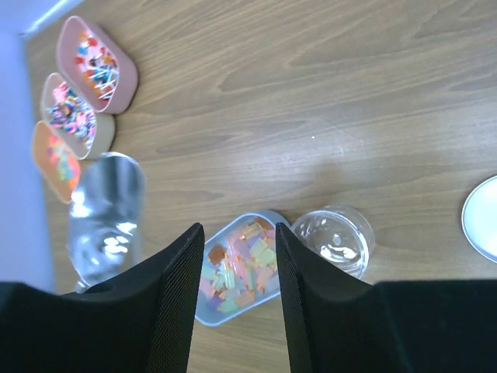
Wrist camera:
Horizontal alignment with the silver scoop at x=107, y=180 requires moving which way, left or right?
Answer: Left
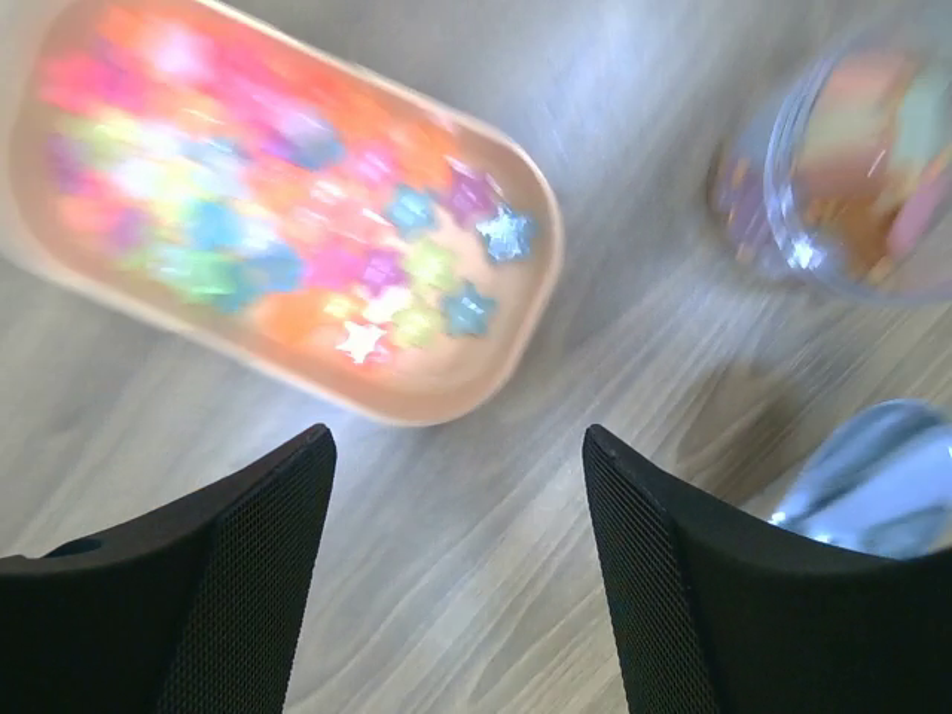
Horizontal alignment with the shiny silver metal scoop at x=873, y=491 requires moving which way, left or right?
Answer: Right
